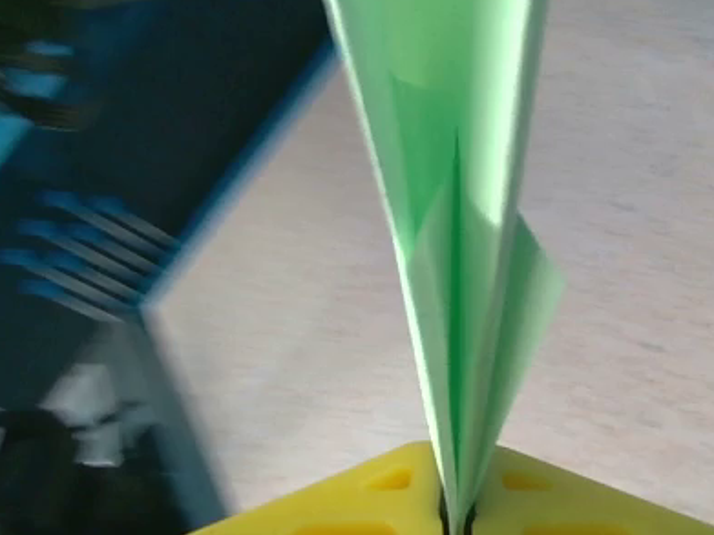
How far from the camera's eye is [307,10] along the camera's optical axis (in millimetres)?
805

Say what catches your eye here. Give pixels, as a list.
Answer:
- paper plane (444,42)

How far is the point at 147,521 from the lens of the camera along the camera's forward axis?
55.3cm

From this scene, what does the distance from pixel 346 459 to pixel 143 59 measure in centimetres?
49.5

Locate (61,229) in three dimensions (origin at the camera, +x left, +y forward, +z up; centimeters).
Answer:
(30.8, 79.2, 4.2)

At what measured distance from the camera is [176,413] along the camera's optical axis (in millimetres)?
646

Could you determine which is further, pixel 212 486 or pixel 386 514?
pixel 212 486

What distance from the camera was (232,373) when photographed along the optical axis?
0.617 metres

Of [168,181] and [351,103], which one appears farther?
[168,181]

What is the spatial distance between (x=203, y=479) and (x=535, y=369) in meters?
0.295

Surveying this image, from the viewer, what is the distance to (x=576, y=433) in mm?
356

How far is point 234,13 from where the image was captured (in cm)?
77.6

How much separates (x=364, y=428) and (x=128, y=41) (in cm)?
49.5

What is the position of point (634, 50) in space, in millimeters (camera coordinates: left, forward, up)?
(-186, 452, 146)

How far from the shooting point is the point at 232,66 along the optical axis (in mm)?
797

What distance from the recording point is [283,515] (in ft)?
0.240

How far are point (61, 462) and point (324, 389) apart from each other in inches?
7.17
